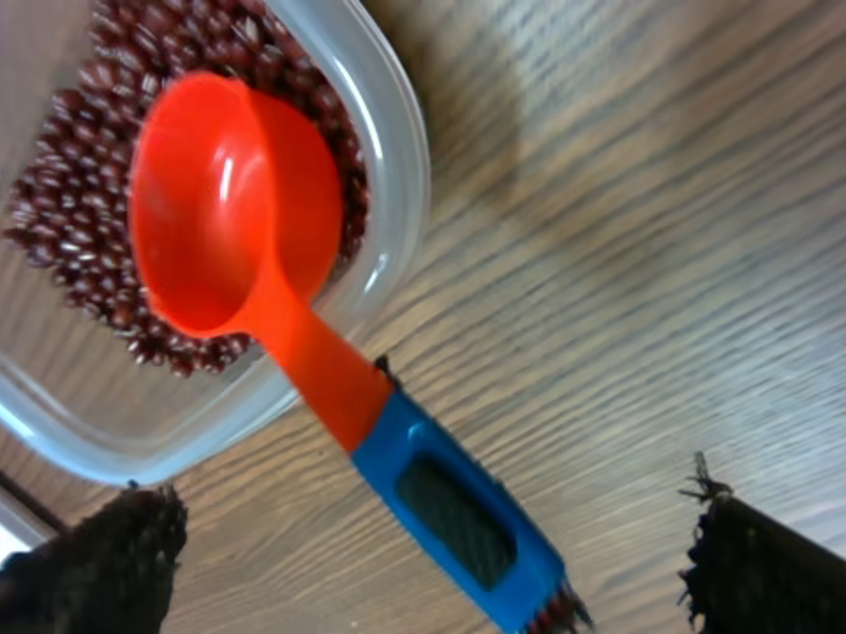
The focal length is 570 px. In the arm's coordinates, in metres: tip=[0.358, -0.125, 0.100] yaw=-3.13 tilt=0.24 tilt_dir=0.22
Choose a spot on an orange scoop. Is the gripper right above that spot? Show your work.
Orange scoop: at (235, 199)
Spot straight below the gripper: (459, 475)
Gap right in the picture: about -0.078 m
Gap up in the picture: about 0.030 m
Picture right, in the arm's axes = (cos(yaw), sin(yaw)) = (cos(-3.13), sin(-3.13)) = (-1.000, -0.012)
Picture up, in the arm's axes = (-sin(yaw), cos(yaw)) = (0.012, -1.000)
Move = gap right * picture right + gap up * picture up = -0.078 * (-1.000, -0.012) + 0.030 * (0.012, -1.000) = (0.078, -0.029) m
New position = tip + move = (0.358, -0.125) + (0.078, -0.029) = (0.436, -0.154) m
Distance to move = sqrt(0.078^2 + (-0.029)^2) = 0.083 m
Lined up (within 0.02 m)? 0.083 >= 0.02, so no
